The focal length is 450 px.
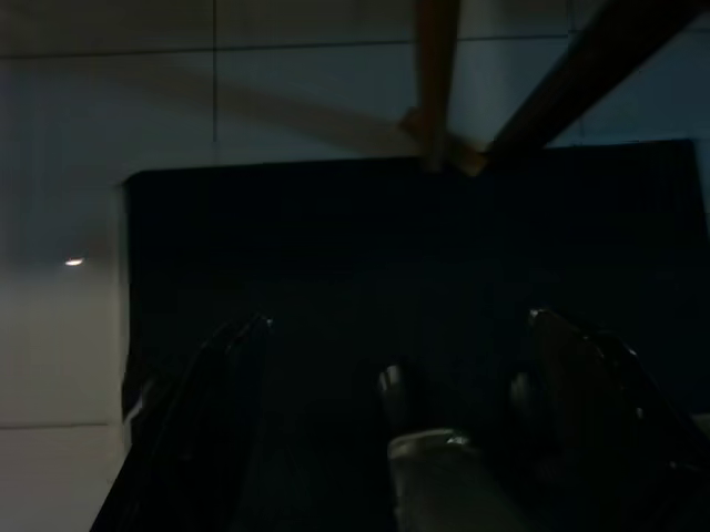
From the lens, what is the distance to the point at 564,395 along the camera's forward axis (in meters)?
0.092

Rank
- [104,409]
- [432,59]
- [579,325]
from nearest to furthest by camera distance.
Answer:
[579,325]
[432,59]
[104,409]

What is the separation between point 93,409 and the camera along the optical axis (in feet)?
2.051

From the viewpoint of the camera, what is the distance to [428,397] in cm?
64.6

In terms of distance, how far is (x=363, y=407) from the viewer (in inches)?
25.23

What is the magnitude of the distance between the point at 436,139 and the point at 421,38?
0.175m

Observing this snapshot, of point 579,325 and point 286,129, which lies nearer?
point 579,325

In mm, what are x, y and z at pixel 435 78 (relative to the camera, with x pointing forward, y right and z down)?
(460, 74, -189)

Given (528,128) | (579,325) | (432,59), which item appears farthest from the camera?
(528,128)

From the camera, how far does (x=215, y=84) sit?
693mm

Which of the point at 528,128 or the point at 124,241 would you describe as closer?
the point at 528,128

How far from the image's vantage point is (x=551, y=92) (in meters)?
0.464

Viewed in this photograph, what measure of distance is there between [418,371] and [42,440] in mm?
545

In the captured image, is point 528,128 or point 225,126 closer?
point 528,128

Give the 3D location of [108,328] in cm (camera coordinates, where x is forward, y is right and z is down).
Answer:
(63.8, -37.2, 9.9)

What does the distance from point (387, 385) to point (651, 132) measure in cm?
56.8

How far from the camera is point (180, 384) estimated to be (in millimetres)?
76

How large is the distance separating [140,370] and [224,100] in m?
0.426

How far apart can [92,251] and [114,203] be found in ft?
0.255

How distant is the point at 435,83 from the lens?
0.467 meters

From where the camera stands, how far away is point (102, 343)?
0.636m

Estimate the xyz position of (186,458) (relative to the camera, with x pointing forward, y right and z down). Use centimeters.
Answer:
(6.8, -2.7, 3.0)

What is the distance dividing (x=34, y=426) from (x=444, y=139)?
2.295 feet
